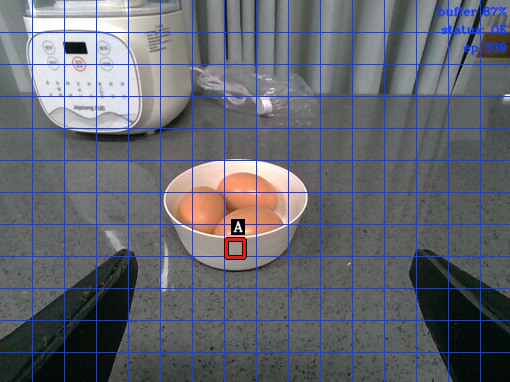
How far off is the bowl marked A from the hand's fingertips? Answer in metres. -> 0.14 m.
